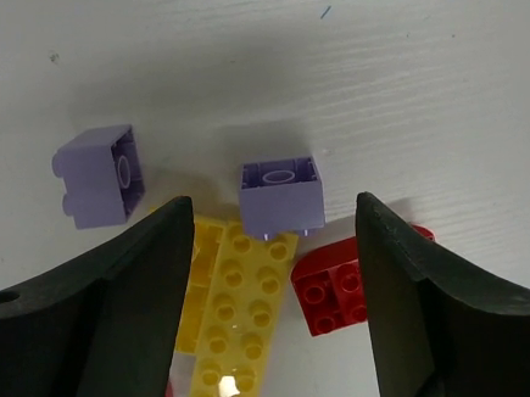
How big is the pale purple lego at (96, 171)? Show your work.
Physical span ≈ 3.8 cm
Edges: (88, 131), (109, 225)
Span in the image = √((109 − 88)² + (225 − 131)²) = 96 px
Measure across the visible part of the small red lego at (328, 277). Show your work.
Physical span ≈ 3.5 cm
Edges: (319, 248), (344, 325)
Span in the image = √((344 − 319)² + (325 − 248)²) = 81 px
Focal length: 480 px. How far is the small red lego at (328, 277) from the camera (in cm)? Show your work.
Depth = focal length × physical span / span in the image = 480 × 3.5 / 81 = 20.7 cm
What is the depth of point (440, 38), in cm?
19.9
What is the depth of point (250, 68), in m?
0.20
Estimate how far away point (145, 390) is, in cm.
9.9
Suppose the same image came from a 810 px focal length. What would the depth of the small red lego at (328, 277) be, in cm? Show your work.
Depth = focal length × physical span / span in the image = 810 × 3.5 / 81 = 35.0 cm
